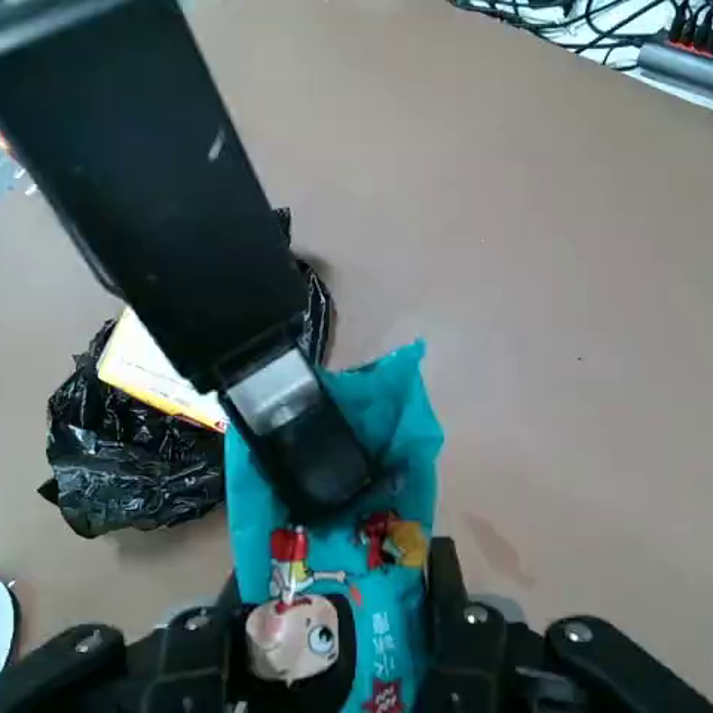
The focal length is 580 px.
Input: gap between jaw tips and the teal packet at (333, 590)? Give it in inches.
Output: approximately 1.1in
